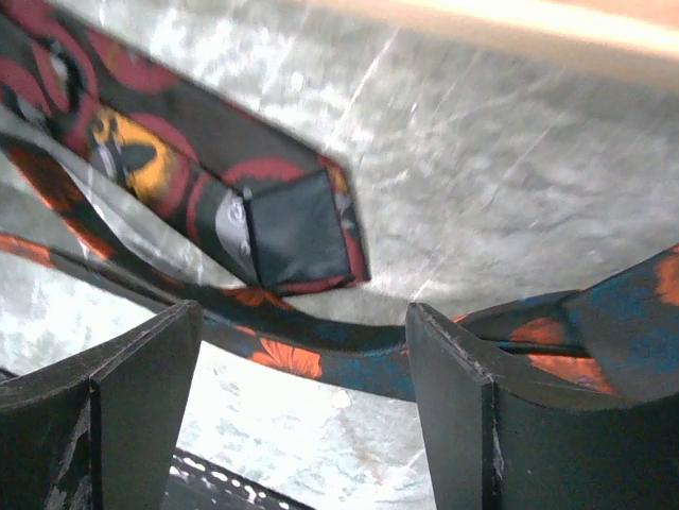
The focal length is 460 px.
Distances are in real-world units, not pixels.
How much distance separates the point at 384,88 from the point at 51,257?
20.0cm

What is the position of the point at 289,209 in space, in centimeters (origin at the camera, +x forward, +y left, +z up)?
(22.2, 2.5, 2.2)

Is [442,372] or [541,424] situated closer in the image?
[541,424]

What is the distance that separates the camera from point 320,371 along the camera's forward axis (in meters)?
0.229

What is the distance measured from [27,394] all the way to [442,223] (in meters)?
0.172

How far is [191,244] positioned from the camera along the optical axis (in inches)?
9.76

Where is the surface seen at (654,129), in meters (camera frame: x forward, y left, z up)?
(0.180, -0.121, 0.048)

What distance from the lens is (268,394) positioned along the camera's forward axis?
253 millimetres

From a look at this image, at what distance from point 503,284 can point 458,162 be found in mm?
57

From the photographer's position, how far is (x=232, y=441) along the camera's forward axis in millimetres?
267

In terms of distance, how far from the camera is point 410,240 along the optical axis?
214mm

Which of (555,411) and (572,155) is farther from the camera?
(572,155)

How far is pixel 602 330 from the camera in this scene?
185mm

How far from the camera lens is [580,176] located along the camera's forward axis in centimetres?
19.0

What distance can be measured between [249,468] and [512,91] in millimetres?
241

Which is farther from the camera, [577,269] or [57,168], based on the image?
[57,168]

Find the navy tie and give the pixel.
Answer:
(319, 359)

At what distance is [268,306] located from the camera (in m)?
0.235
